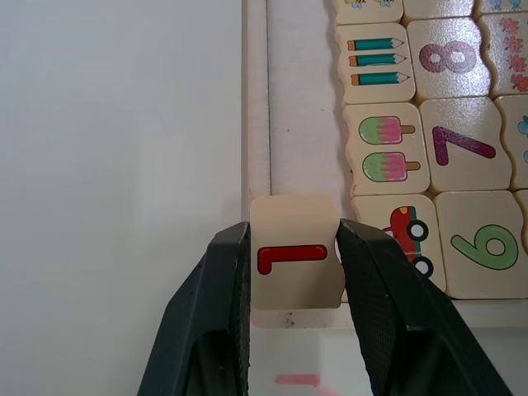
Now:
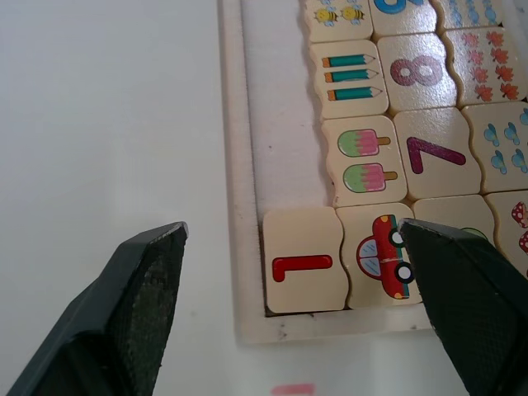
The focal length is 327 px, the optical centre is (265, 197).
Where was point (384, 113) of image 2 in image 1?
[410, 100]
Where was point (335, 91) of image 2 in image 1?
[359, 76]
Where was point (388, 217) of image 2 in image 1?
[408, 209]
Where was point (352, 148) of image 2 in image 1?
[374, 135]
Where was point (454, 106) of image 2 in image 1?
[487, 96]
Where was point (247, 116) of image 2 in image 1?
[266, 98]
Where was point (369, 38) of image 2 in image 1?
[398, 21]
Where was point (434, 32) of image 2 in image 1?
[469, 16]
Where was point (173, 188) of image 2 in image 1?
[187, 168]
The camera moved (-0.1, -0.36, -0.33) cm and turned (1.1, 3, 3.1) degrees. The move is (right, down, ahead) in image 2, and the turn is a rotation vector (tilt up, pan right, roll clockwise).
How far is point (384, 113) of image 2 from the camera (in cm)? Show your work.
Same point in image 1: (410, 100)
Lens distortion: small
Without the rotation = (410, 100) rotated by (-1.1, -3, -3.1) degrees = (384, 102)
Disparity in y = 102 - 113 = -11 px
Pixels from centre = 102 - 197 = -95 px
Depth = (focal length × move down - pixels from centre × move ahead) / disparity = (327 × (-0.36) - (-95) × (-0.33)) / (-11) = (-117.72 - 31.35) / (-11) = -149.07 / (-11) = 13.6 cm
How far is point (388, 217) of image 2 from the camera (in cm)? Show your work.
Same point in image 1: (408, 209)
Lens distortion: small
Without the rotation = (408, 209) rotated by (-1.1, -3, -3.1) degrees = (389, 208)
Disparity in y = 208 - 217 = -9 px, too small to triangulate
Depth ≈ 11.9 cm
